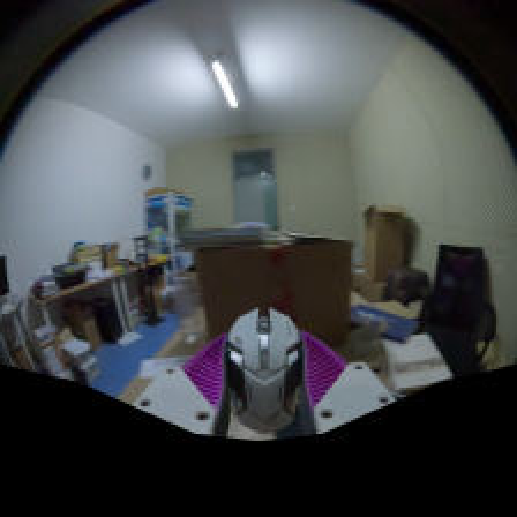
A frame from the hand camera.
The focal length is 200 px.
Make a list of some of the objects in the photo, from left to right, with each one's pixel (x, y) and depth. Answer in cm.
black suitcase: [109, 326]; 162.0 cm
wooden desk: [116, 280]; 196.0 cm
clear plastic bottle: [185, 294]; 58.6 cm
large brown cardboard box: [310, 282]; 50.2 cm
large brown cardboard box: [372, 291]; 193.1 cm
large brown cardboard box: [384, 227]; 179.8 cm
black suitcase: [405, 285]; 141.6 cm

